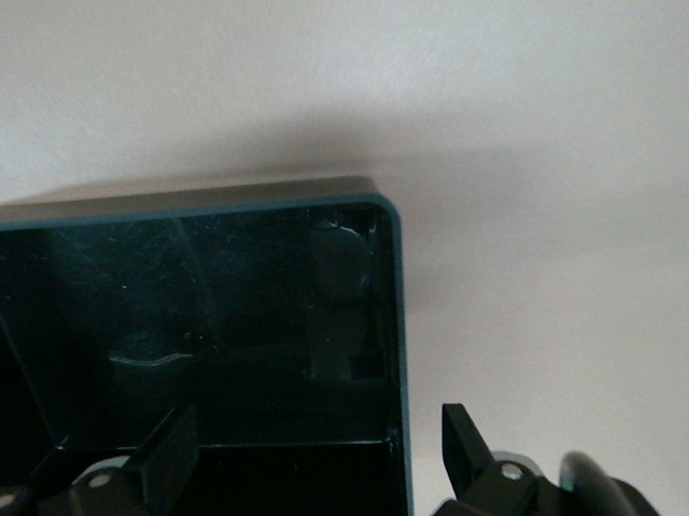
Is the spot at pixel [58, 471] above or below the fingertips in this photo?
Below.

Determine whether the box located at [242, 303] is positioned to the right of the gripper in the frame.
Nope.

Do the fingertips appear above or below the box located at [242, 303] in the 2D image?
Below.

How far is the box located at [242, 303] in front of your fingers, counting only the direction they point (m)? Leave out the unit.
0.151

